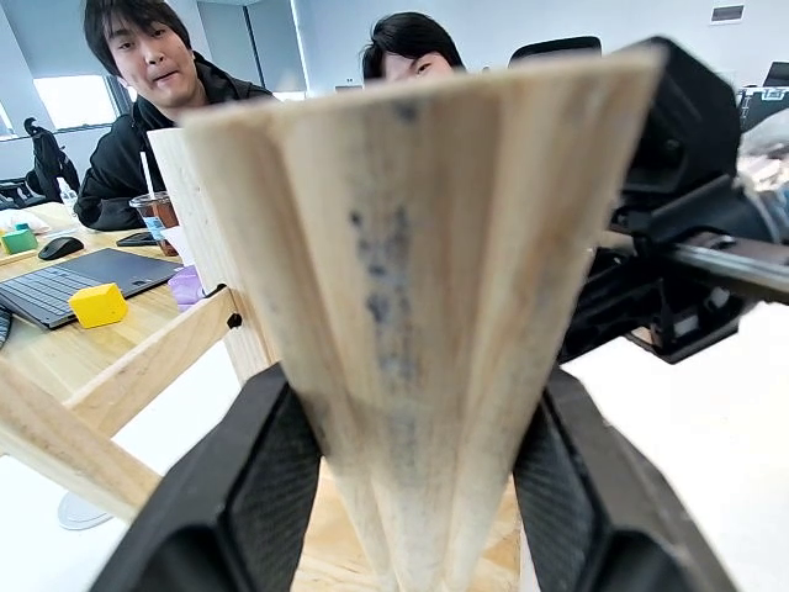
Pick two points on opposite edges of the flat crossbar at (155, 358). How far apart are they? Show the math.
True span ~ 2.3 cm
Edges: (141, 341), (174, 380)
Span in the image = sqrt((174 - 141)**2 + (380 - 341)**2) = 51 px
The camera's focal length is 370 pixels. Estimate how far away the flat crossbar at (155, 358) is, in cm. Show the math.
Depth = focal length * true span / span in the image = 370 * 2.3 / 51 = 16.7 cm
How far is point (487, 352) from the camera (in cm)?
6.0
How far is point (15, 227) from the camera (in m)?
0.81
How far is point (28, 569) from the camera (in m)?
0.21
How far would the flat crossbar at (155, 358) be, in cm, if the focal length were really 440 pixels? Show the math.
Depth = focal length * true span / span in the image = 440 * 2.3 / 51 = 19.8 cm
